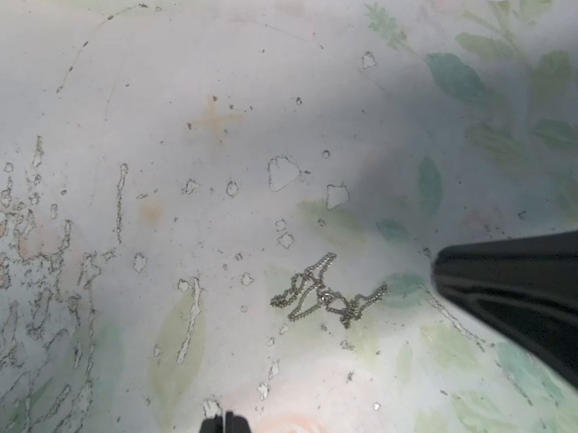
farther from viewpoint the spot at pixel (493, 189) vs the spot at pixel (33, 359):
spot at pixel (493, 189)
Euclidean the spot at pixel (266, 134)–the spot at pixel (493, 189) (centimeters):
15.2
spatial distance the spot at pixel (368, 92) to the spot at pixel (74, 220) (centimeters):
19.0
